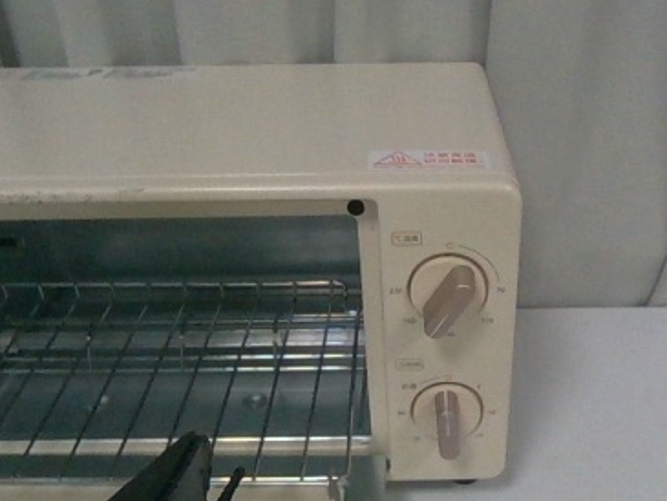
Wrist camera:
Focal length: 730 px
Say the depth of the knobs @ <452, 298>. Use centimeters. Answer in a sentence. In this image, the depth of the knobs @ <452, 298> is roughly 32.2 cm.
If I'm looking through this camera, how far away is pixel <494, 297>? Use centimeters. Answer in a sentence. Pixel <494, 297> is at a depth of 32.9 cm.
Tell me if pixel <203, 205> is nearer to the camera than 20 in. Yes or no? Yes
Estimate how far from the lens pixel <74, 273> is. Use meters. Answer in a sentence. Pixel <74, 273> has a depth from the camera of 0.535 m.
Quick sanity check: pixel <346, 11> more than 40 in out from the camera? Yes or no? No
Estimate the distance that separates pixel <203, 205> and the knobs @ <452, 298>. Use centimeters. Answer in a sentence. The direct distance between pixel <203, 205> and the knobs @ <452, 298> works out to 11.5 cm.
